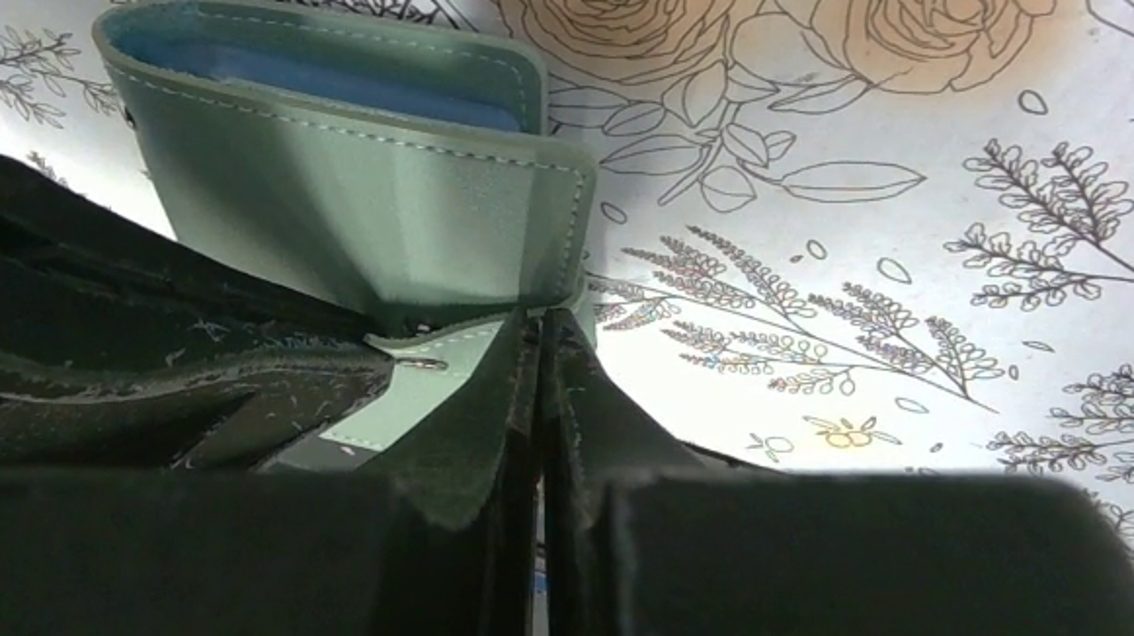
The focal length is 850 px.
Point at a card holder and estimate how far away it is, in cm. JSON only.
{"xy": [364, 176], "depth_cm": 13.3}
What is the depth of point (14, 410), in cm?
10.0
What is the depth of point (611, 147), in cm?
13.8
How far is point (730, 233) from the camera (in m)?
0.144
